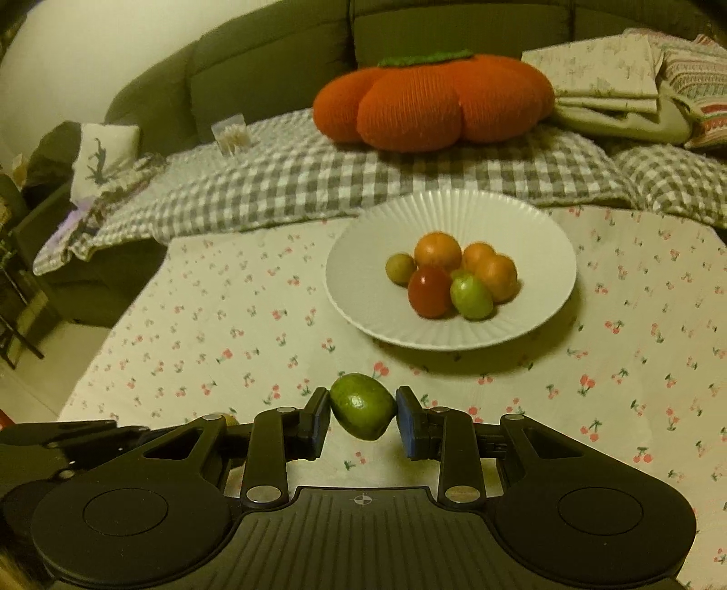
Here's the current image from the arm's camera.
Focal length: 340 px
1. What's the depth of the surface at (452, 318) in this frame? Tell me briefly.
Close to 24.9 centimetres.
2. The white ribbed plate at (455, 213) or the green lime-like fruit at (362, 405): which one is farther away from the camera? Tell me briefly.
That's the white ribbed plate.
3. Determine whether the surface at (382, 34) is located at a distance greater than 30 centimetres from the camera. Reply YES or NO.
YES.
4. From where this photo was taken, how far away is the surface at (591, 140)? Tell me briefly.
Close to 43.1 centimetres.
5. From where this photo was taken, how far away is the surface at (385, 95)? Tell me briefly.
It's about 34.1 centimetres away.
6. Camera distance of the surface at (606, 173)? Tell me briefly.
Its depth is about 31.8 centimetres.
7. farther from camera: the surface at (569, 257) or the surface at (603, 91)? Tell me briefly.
The more distant is the surface at (603, 91).
